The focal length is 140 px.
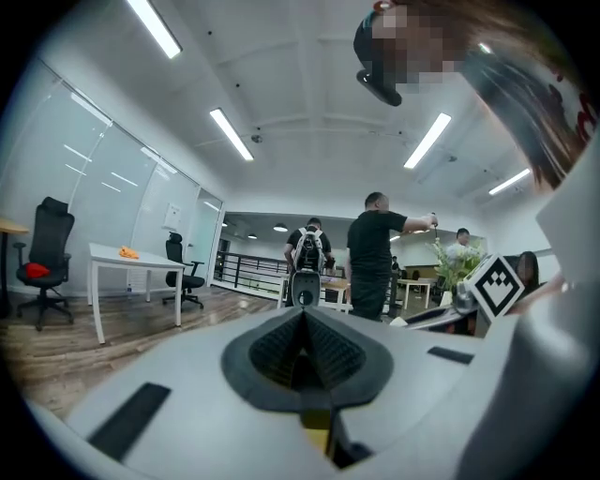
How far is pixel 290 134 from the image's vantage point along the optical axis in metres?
2.436

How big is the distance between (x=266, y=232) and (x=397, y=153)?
4.314m

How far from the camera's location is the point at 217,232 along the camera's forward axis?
3.073 m

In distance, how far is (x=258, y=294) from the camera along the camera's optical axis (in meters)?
2.914

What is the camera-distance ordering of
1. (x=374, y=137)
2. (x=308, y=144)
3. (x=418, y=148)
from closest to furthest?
(x=418, y=148), (x=374, y=137), (x=308, y=144)

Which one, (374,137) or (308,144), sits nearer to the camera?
(374,137)

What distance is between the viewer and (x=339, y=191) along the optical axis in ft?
9.893

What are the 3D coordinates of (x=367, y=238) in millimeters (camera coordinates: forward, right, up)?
(886, 448, 15)

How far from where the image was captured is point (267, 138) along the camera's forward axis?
8.310ft

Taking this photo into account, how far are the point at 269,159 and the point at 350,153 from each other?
73.91 inches

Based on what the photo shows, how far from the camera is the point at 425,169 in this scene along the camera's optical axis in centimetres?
227.0

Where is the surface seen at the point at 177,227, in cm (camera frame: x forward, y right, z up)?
(204.4, -217.1, 24.0)

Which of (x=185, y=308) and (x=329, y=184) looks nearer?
(x=185, y=308)

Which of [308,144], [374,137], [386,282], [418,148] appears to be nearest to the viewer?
[386,282]

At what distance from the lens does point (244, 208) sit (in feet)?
10.701

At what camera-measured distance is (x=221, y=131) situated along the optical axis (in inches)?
85.19

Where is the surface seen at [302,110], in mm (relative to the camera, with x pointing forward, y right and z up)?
(1926, 35, 2256)

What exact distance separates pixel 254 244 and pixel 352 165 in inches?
152.06

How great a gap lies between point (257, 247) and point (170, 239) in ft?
10.652

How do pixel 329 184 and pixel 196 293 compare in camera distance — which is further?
pixel 329 184

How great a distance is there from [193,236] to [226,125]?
7.043 feet

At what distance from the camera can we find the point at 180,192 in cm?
200.4

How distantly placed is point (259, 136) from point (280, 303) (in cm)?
244.0
